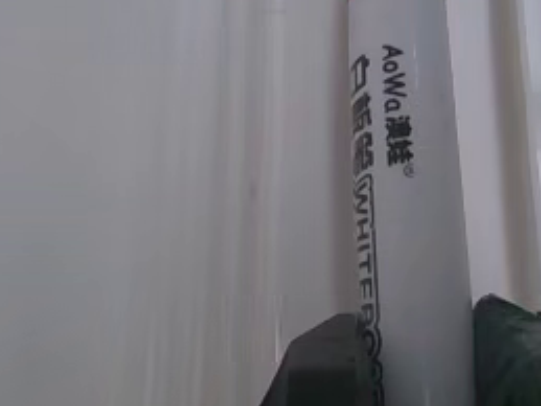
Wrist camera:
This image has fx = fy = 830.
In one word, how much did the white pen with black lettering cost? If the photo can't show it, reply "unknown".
Unknown
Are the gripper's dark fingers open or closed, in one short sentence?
They are partly open, with a gap between them.
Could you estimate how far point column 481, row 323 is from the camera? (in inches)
Around 3.7 in
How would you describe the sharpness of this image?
Slightly blurry and soft
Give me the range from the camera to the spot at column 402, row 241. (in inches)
Around 3.9 in
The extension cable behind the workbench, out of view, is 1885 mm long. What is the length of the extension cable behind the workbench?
1885 mm
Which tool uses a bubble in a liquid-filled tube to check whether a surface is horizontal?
A spirit level
